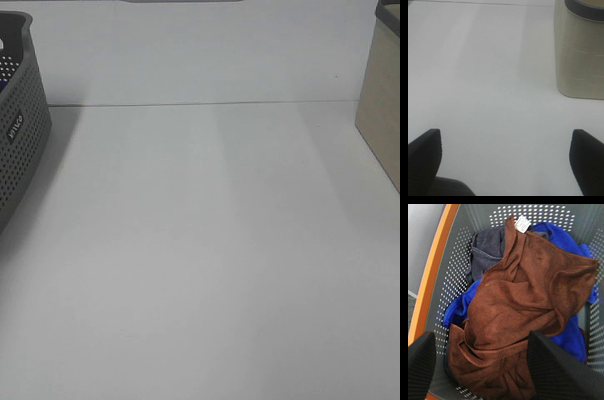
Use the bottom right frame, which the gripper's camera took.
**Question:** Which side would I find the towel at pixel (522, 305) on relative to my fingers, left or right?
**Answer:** right

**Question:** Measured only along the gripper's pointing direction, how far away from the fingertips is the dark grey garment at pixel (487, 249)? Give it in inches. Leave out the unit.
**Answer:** 12.1

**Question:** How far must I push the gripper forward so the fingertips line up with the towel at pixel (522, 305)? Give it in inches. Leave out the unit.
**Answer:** 8.3

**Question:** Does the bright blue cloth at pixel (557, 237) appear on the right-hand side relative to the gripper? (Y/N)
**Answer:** Y

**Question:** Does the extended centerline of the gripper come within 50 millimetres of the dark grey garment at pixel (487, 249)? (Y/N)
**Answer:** Y

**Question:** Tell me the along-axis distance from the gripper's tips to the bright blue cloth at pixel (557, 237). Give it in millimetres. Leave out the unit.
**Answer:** 323

